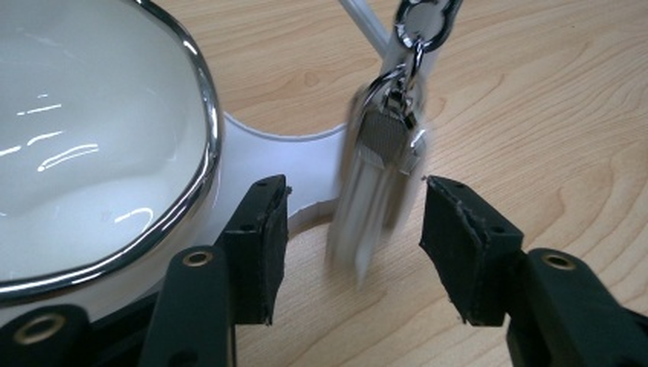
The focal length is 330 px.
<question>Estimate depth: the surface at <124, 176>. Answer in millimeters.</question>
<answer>~162 mm.</answer>
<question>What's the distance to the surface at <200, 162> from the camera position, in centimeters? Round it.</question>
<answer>~11 cm.</answer>
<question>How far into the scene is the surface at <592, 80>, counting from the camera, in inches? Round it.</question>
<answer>~11 in.</answer>
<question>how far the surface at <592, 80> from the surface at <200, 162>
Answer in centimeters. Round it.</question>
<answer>~32 cm.</answer>
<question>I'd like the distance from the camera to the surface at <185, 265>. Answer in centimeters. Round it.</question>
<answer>~6 cm.</answer>
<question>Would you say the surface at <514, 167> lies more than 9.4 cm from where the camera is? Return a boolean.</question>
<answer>True</answer>
